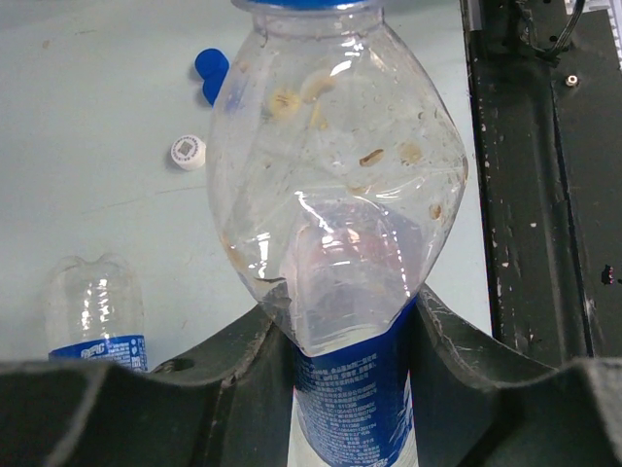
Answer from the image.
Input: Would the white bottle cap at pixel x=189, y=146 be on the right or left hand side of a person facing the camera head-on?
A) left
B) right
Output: B)
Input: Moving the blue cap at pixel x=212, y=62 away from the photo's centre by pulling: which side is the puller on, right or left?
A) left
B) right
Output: A)
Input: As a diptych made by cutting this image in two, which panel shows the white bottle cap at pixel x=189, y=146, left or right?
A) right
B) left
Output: B)
